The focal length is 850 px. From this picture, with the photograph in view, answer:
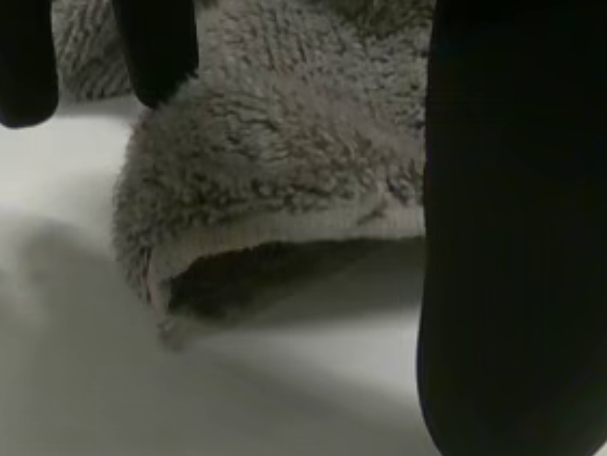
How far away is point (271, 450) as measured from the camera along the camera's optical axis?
266mm

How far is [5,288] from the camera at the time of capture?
33.0 cm

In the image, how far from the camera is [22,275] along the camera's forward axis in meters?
0.33

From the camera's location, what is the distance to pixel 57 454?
26.7 centimetres

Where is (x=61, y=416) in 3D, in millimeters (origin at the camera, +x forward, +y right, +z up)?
(279, -83, -64)

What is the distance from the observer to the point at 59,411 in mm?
280

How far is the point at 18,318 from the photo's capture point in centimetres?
31.6

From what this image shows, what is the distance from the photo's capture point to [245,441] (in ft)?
0.88

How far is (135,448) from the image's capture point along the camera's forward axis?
10.53 inches

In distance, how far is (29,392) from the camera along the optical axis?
0.944 ft
